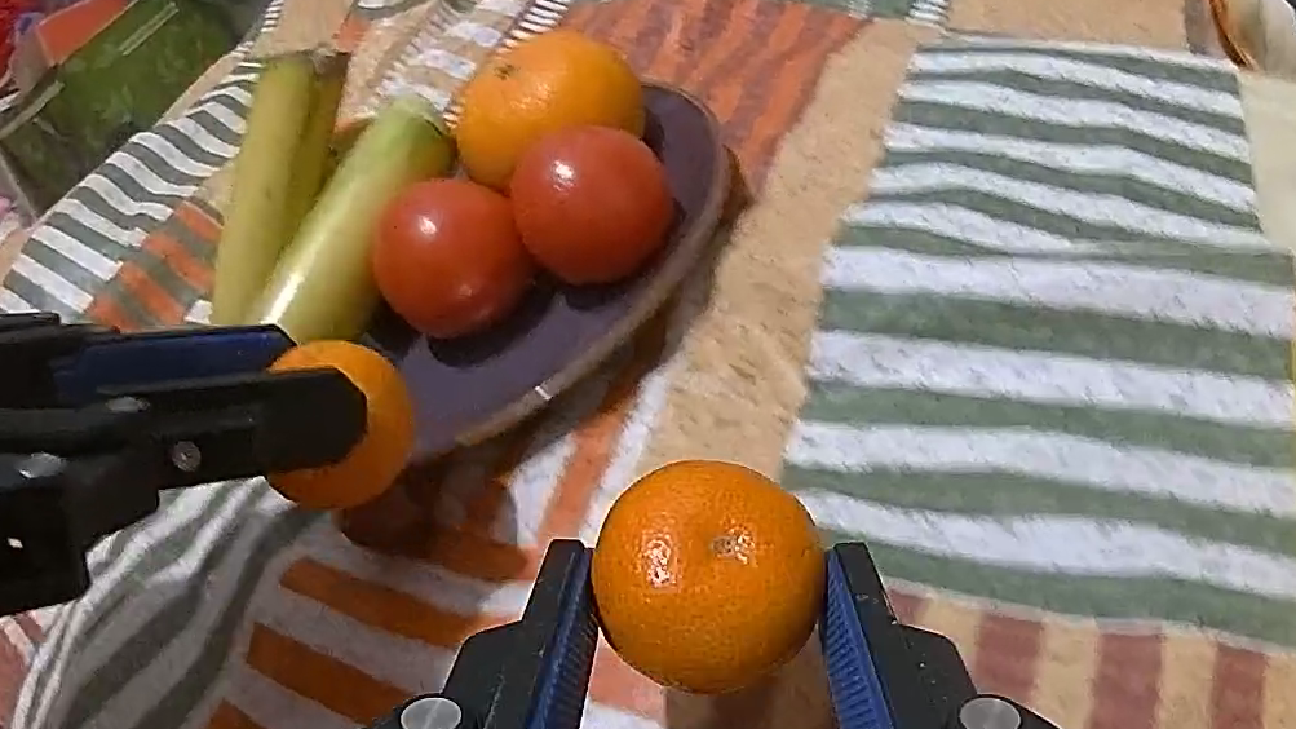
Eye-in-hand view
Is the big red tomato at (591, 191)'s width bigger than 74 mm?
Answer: no
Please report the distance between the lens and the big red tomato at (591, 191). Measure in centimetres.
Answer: 21.1 cm
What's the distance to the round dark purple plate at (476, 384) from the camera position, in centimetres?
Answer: 22.8 cm
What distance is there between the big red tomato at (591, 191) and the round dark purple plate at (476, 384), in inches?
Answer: 2.6 in
